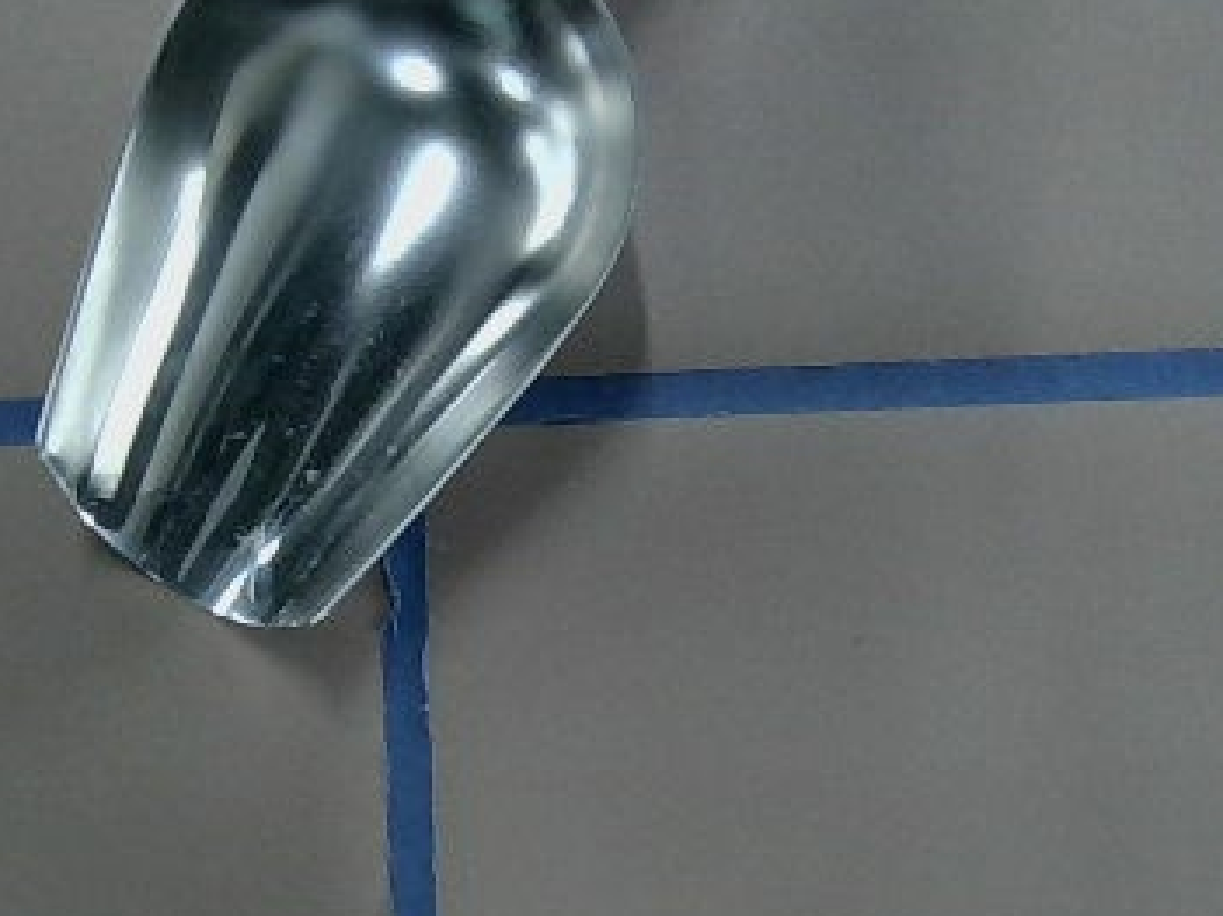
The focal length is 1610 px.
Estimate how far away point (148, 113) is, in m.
0.314
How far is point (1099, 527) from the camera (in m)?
0.339
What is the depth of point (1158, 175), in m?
0.339
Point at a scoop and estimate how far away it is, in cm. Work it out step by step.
Position in the image: (381, 168)
Edge pixels: (137, 109), (610, 267)
Apparent span = √((610 - 137)² + (267 - 109)²) = 499 px
Actual span ≈ 9.7 cm
Depth = focal length × actual span / apparent span = 1610 × 9.7 / 499 = 31.3 cm
